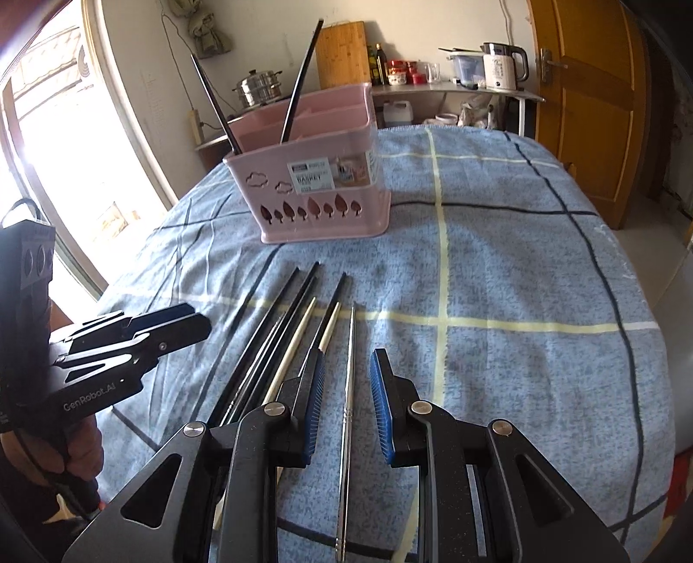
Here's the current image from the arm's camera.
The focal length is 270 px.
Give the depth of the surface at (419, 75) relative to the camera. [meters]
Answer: 1.031
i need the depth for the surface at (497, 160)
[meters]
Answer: 0.327
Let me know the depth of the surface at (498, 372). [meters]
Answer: 0.144
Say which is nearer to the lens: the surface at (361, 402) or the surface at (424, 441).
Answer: surface at (424, 441)
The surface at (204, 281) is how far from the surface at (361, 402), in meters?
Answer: 0.222
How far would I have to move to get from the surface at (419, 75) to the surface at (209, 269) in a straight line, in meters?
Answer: 1.458
